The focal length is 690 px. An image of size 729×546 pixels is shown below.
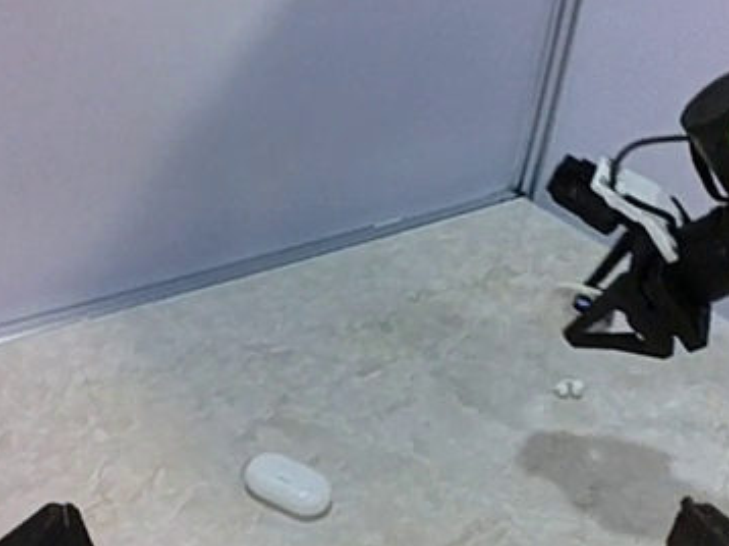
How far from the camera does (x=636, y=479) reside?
1.827 ft

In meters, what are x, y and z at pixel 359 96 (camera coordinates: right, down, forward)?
(-0.006, -0.200, 0.769)

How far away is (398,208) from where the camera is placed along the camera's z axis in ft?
2.99

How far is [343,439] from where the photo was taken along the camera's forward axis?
1.860 feet

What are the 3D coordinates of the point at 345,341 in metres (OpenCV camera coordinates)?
(-0.019, 0.067, 0.677)

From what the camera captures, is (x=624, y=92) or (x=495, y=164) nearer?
(x=624, y=92)

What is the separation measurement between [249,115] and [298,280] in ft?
0.61

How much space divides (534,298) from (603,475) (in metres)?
0.27

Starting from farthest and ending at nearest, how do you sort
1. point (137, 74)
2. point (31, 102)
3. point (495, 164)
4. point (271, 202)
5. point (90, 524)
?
point (495, 164), point (271, 202), point (137, 74), point (31, 102), point (90, 524)

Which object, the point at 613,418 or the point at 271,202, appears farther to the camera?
the point at 271,202

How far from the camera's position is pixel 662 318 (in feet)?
1.40

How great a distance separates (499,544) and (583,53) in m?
0.72

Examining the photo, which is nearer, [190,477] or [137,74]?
[190,477]

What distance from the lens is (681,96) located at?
83.2 cm

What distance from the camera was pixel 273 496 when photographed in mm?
490

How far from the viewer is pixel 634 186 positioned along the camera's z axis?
438 mm

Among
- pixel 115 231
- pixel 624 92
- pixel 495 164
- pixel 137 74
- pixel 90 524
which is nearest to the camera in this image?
pixel 90 524

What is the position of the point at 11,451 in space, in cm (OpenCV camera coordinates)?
(-27.7, 14.6, 49.0)

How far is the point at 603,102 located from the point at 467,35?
0.24 metres

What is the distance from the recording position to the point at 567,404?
635 millimetres

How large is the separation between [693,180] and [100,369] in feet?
2.46

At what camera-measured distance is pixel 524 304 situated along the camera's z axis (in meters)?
0.77

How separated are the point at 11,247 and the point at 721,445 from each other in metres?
0.70
